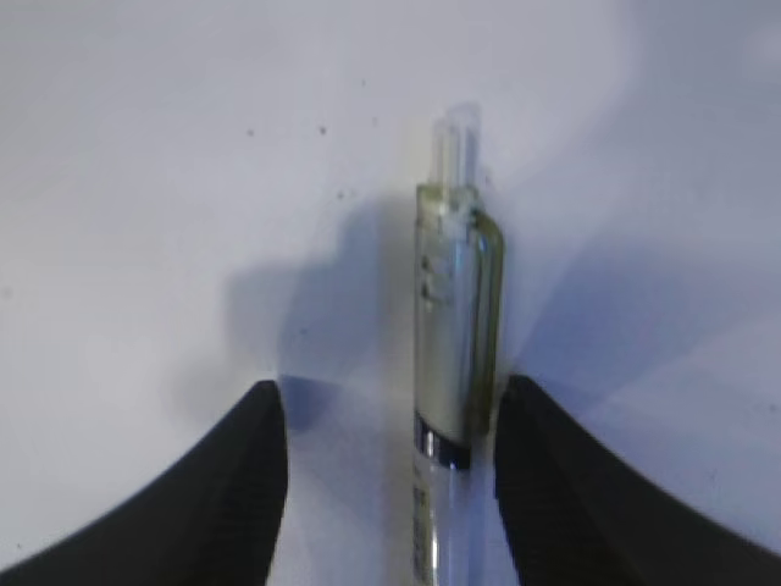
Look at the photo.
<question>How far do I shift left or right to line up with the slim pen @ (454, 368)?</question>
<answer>right by 1.2 cm</answer>
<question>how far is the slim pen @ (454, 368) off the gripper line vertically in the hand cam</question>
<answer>up by 1.1 cm</answer>
